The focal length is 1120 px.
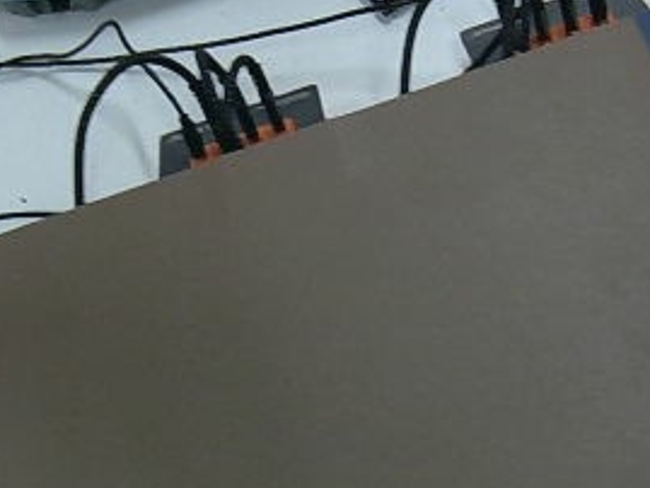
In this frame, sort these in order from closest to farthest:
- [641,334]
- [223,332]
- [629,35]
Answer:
[641,334]
[223,332]
[629,35]

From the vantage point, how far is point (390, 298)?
0.43 meters

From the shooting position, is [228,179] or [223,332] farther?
[228,179]

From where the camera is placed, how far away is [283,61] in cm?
66.7

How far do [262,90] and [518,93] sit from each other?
6.14 inches

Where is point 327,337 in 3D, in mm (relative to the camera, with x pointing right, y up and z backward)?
(1, -36, -427)

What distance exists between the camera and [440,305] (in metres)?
0.42

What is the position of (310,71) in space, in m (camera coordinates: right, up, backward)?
(-0.008, 0.099, -0.657)

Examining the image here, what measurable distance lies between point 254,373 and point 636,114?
183 mm

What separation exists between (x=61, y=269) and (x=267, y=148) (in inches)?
4.00

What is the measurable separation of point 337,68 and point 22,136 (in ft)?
0.64

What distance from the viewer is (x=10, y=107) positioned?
70.6 centimetres

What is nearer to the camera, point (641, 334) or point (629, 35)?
point (641, 334)

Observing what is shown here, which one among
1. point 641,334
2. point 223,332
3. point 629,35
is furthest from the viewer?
point 629,35

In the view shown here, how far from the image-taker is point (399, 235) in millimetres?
445

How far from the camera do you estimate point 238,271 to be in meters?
0.46

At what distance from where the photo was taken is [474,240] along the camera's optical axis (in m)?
0.43

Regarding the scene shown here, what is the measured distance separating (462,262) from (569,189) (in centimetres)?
5.1

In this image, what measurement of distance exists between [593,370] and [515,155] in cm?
10.3

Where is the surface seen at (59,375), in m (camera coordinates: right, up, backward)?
(-0.107, -0.053, -0.448)

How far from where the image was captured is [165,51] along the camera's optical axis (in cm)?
68.7

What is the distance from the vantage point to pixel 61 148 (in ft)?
2.21
